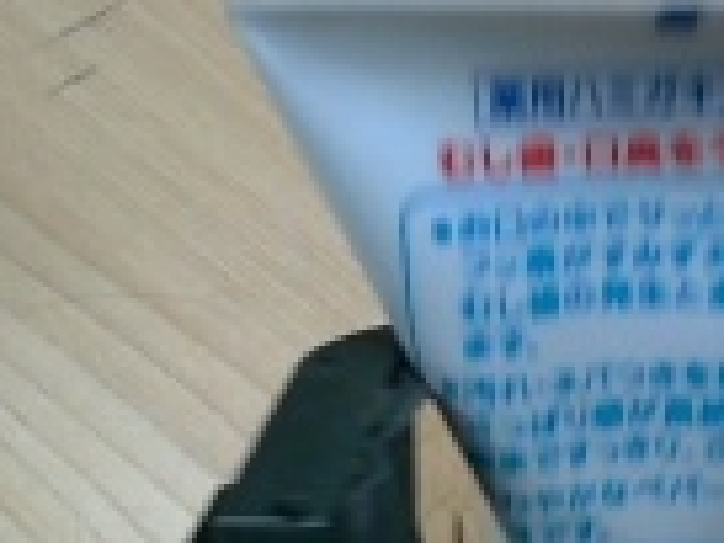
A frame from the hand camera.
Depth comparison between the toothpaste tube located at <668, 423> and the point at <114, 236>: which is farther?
The point at <114, 236>.
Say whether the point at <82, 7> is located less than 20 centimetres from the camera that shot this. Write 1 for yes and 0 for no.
0
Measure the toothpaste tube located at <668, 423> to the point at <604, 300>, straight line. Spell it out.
One centimetre.
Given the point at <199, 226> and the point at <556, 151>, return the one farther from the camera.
The point at <199, 226>.
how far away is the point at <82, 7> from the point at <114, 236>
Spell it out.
Ten centimetres.
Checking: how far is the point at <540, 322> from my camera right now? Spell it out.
Eight centimetres.
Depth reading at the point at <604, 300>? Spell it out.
Eight centimetres.
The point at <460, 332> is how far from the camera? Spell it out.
Nine centimetres.
